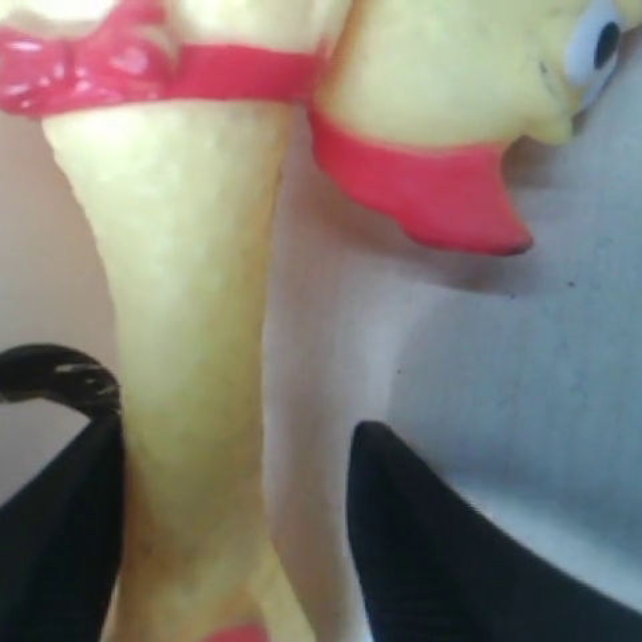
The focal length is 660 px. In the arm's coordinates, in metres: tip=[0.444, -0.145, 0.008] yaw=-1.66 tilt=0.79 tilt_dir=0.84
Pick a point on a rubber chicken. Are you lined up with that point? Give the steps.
Rubber chicken: at (436, 83)
Where the gripper would land if lowered vertically: (242, 466)
Error right in the picture ≈ 0.037 m
Error up in the picture ≈ 0.063 m
Picture right, in the arm's axes = (cos(yaw), sin(yaw)) = (cos(-1.66), sin(-1.66)) = (-0.089, -0.996)
Picture up, in the arm's axes = (-sin(yaw), cos(yaw)) = (0.996, -0.089)
Move = error right · picture right + error up · picture up = 0.037 · (-0.089, -0.996) + 0.063 · (0.996, -0.089) = (0.059, -0.042) m
Target = tip + move = (0.444, -0.145) + (0.059, -0.042) = (0.503, -0.187) m
Distance to move = √(0.059² + (-0.042)²) = 0.072 m
Lined up (within 0.02 m)? 0.072 ≥ 0.02, so no
